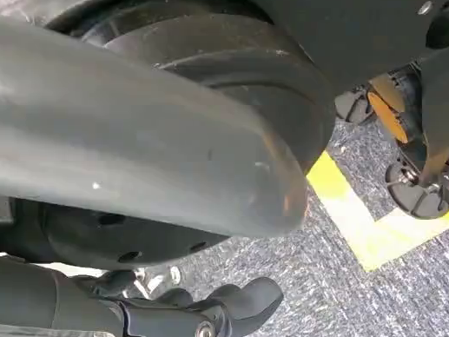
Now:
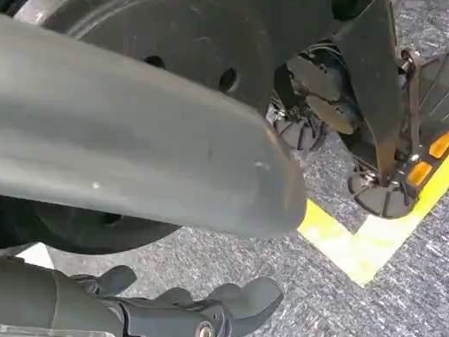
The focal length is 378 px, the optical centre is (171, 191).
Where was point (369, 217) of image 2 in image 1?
[396, 209]
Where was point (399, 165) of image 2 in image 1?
[447, 170]
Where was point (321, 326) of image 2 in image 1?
[316, 293]
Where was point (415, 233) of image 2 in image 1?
[438, 238]
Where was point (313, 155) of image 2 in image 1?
[360, 130]
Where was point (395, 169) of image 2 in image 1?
[440, 173]
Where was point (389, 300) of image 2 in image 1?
[388, 292]
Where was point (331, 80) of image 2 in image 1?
[401, 92]
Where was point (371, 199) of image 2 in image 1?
[404, 193]
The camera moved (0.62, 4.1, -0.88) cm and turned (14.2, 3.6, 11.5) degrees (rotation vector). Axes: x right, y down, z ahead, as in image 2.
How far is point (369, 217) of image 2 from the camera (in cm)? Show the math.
Match in image 1: (396, 209)
Lens distortion: small
Corrected for the turn = (396, 209) rotated by (-14.2, -3.6, -11.5) degrees = (379, 259)
Disparity in y = 259 - 217 = 42 px
Pixels from centre = 259 - 191 = 68 px
Depth = (focal length * move down - pixels from centre * move ahead) / disparity = (378 * 4.1 - 68 * (-0.88)) / 42 = (1549.8 - (-59.84)) / 42 = 1609.64 / 42 = 38.3 cm
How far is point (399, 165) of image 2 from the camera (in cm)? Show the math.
Match in image 1: (447, 170)
Lens distortion: small
Corrected for the turn = (447, 170) rotated by (-14.2, -3.6, -11.5) degrees = (412, 212)
Disparity in y = 212 - 165 = 47 px
Pixels from centre = 212 - 191 = 21 px
Depth = (focal length * move down - pixels from centre * move ahead) / disparity = (378 * 4.1 - 21 * (-0.88)) / 47 = (1549.8 - (-18.48)) / 47 = 1568.28 / 47 = 33.4 cm
